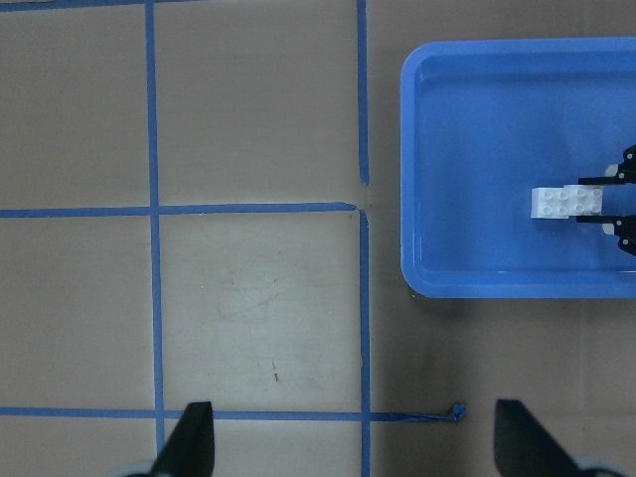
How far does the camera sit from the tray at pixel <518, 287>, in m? about 0.477 m
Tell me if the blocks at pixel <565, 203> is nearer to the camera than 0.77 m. yes
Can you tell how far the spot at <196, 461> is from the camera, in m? about 0.125 m
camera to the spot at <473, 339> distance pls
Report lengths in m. about 0.515 m
